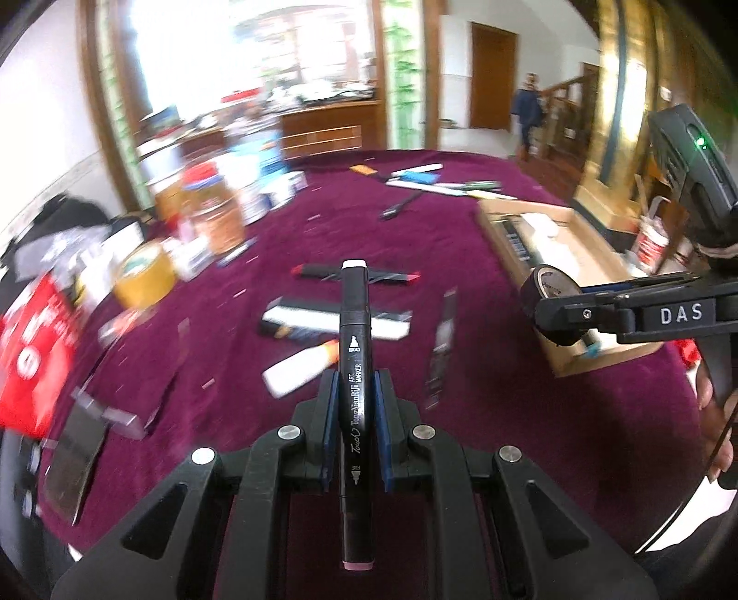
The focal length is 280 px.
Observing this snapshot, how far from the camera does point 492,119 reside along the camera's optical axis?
3761 millimetres

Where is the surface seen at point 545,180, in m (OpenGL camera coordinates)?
(1.915, 1.227, -2.192)

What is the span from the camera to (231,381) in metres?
0.249

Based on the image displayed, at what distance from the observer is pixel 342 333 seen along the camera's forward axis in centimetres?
12.6

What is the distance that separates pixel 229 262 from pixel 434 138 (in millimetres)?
1235

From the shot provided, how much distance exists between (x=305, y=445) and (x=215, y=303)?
30.2 cm

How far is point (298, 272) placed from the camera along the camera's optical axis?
0.342 m

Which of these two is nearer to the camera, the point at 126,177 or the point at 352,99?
the point at 352,99

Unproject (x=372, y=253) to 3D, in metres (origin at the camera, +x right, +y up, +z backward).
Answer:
(0.024, 0.066, -0.375)

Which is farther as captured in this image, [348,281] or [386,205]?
[386,205]

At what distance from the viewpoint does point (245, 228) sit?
412 millimetres

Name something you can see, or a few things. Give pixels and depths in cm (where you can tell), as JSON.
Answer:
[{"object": "yellow tape roll", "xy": [142, 274], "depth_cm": 31.0}, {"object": "black art marker", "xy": [354, 332], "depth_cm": 12.4}, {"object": "cardboard box", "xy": [572, 239], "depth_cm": 38.4}, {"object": "orange cap", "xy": [332, 351]}, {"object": "white-and-black box", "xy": [332, 320]}, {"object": "red-capped black bar", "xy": [319, 271], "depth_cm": 33.8}]

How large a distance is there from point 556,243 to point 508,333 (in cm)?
18.6

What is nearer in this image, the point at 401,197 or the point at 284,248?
the point at 284,248

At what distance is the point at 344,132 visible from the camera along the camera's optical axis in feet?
3.601

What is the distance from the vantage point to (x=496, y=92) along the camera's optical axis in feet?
11.091

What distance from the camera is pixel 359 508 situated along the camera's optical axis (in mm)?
90
